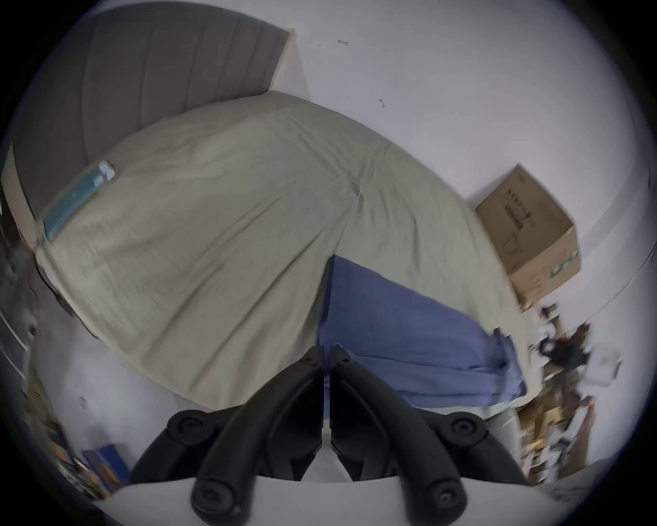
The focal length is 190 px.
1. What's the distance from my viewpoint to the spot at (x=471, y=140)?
Along the camera's viewing axis, the spot at (x=471, y=140) is 77.6 cm out.
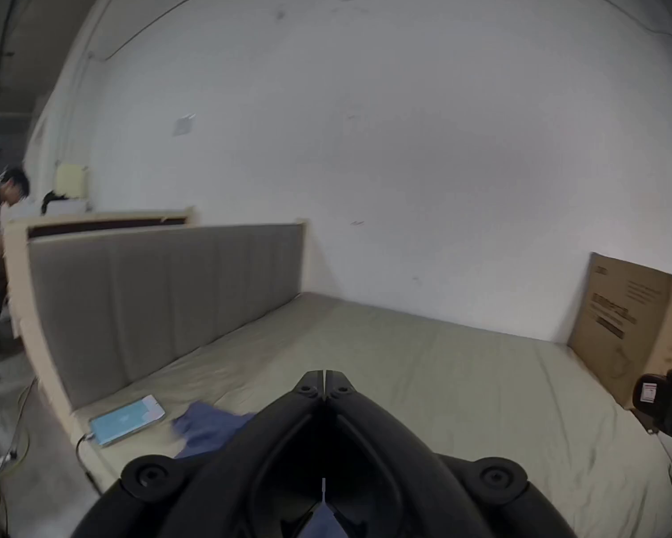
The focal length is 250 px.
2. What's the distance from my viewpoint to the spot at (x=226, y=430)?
Along the camera's viewing axis, the spot at (x=226, y=430) is 38.9 cm out.
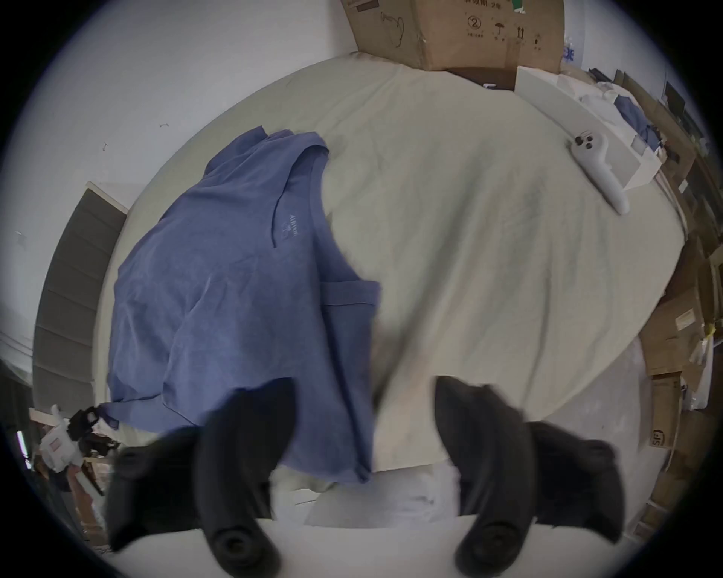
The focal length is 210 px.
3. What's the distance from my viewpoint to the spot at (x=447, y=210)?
Along the camera's viewing axis, the spot at (x=447, y=210) is 17.3 cm out.
